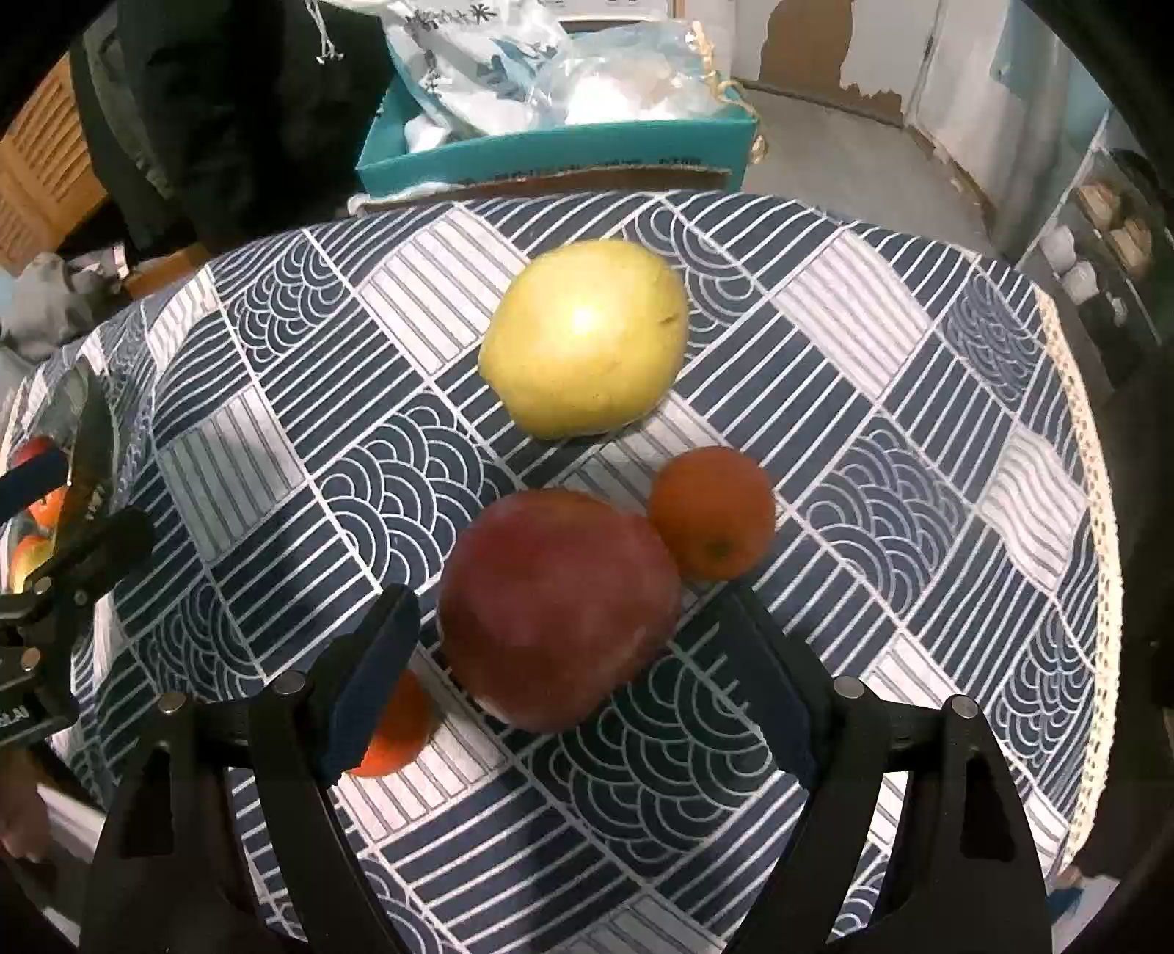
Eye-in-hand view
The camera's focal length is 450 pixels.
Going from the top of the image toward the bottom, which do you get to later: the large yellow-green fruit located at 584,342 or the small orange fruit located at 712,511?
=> The small orange fruit.
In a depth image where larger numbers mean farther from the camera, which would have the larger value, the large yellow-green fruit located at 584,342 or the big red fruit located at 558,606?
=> The large yellow-green fruit.
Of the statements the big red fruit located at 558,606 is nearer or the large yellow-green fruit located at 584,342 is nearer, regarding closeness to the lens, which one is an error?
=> The large yellow-green fruit is nearer.
